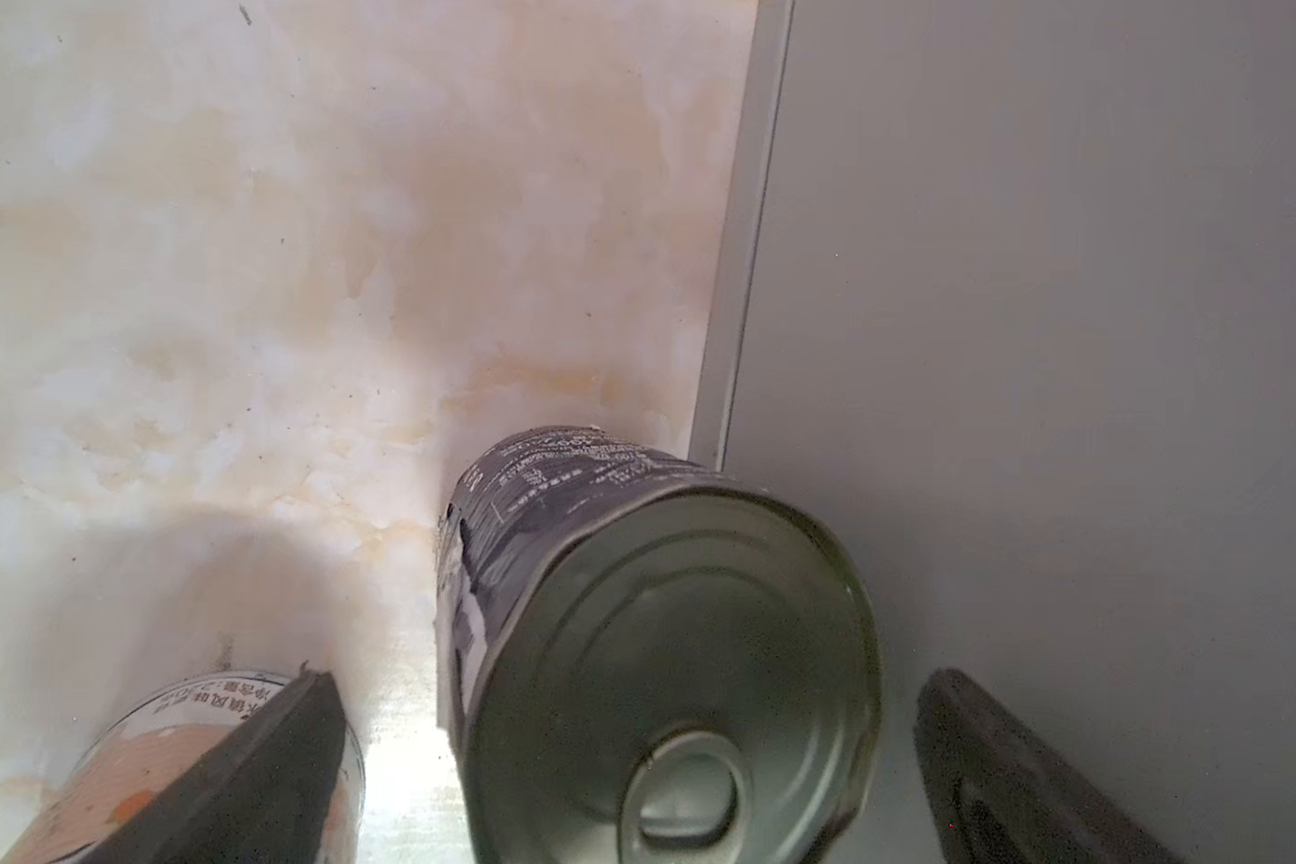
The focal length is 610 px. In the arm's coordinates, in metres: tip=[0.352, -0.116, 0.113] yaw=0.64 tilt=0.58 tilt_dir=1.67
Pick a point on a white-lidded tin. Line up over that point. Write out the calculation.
White-lidded tin: pixel (144, 751)
Spot straight below the gripper: (613, 710)
Gap right in the picture ≈ -0.086 m
Gap up in the picture ≈ -0.028 m
Picture right, in the arm's axes = (cos(yaw), sin(yaw)) = (cos(0.64), sin(0.64)) = (0.802, 0.597)
Picture up, in the arm's axes = (-sin(yaw), cos(yaw)) = (-0.597, 0.802)
Move = gap right × picture right + gap up × picture up = -0.086 × (0.802, 0.597) + (-0.028) × (-0.597, 0.802) = (-0.052, -0.074) m
New position = tip + move = (0.352, -0.116) + (-0.052, -0.074) = (0.300, -0.190) m
Length of the move = √((-0.052)² + (-0.074)²) = 0.090 m
Lined up already (within 0.02 m)? 0.090 ≥ 0.02, so no
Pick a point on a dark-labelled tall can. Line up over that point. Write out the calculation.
Dark-labelled tall can: pixel (658, 650)
Spot straight below the gripper: (613, 710)
Gap right in the picture ≈ 0.007 m
Gap up in the picture ≈ 0.008 m
Picture right, in the arm's axes = (cos(yaw), sin(yaw)) = (cos(0.64), sin(0.64)) = (0.802, 0.597)
Picture up, in the arm's axes = (-sin(yaw), cos(yaw)) = (-0.597, 0.802)
Move = gap right × picture right + gap up × picture up = 0.007 × (0.802, 0.597) + 0.008 × (-0.597, 0.802) = (0.001, 0.011) m
New position = tip + move = (0.352, -0.116) + (0.001, 0.011) = (0.353, -0.105) m
Length of the move = √(0.001² + 0.011²) = 0.011 m
Lined up already (within 0.02 m)? 0.011 < 0.02, so yes
